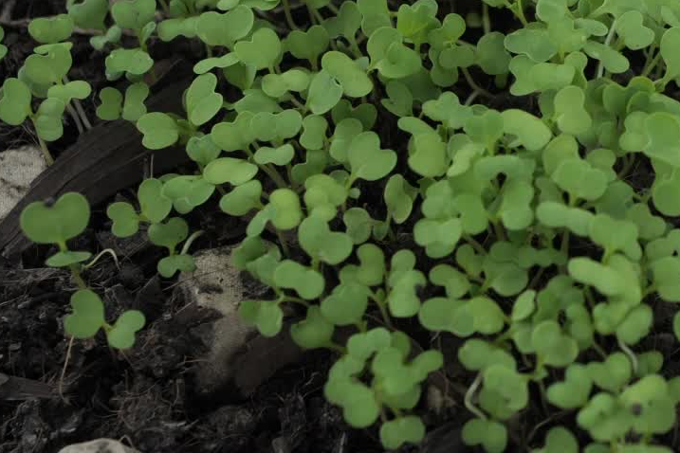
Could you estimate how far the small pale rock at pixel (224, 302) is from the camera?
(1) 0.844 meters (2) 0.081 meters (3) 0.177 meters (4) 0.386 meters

(4) 0.386 meters

